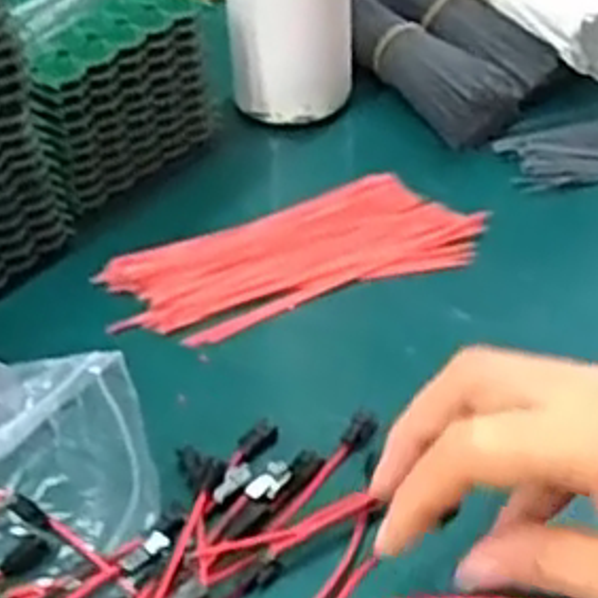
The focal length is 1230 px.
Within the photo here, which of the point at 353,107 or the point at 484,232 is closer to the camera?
the point at 484,232

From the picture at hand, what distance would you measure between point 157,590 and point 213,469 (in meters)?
0.06

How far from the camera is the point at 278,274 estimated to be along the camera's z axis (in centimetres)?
56.1

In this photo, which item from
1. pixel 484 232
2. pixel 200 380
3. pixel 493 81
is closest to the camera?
pixel 200 380

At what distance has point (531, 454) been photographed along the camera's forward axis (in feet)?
1.14

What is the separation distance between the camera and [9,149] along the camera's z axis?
543 millimetres

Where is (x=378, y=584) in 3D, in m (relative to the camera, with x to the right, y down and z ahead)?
(0.027, 0.097, 0.415)

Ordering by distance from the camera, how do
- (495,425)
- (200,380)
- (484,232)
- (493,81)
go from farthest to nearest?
1. (493,81)
2. (484,232)
3. (200,380)
4. (495,425)

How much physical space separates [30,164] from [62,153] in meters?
0.02

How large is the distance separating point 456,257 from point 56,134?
0.629 feet

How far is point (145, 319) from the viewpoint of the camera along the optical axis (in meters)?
0.54

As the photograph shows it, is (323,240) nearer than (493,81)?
Yes

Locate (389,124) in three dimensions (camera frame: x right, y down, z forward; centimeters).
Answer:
(4.8, -9.4, 66.9)

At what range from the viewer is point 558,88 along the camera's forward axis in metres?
0.66

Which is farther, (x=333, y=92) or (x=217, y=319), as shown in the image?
(x=333, y=92)

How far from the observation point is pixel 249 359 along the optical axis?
525 millimetres

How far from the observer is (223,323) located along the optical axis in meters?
0.54

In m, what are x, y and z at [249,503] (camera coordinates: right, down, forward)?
(-0.018, 0.073, 0.438)

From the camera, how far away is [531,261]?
55.9 cm

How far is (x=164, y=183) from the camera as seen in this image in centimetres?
63.5

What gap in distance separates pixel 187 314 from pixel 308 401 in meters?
0.07

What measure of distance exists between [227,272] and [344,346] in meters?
0.07

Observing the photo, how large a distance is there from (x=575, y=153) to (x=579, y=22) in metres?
0.08
